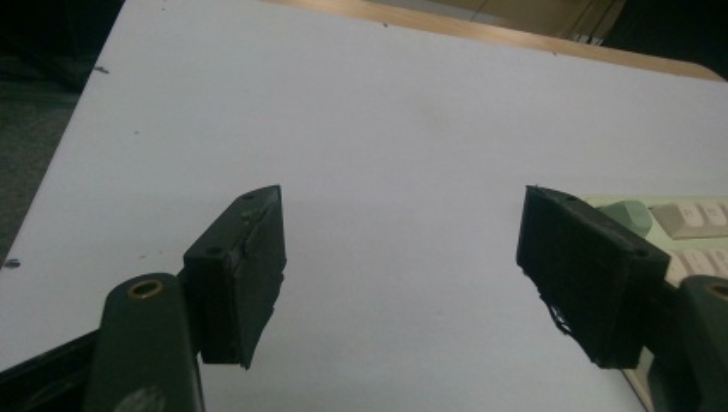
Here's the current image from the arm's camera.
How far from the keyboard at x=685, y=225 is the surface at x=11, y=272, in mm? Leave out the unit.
284
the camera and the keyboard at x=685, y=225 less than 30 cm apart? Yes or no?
Yes
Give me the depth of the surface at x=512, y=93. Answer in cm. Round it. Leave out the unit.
31
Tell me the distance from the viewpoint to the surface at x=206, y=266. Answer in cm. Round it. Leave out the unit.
7
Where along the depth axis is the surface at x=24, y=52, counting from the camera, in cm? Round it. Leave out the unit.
84
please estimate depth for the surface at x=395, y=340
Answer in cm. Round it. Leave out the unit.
14
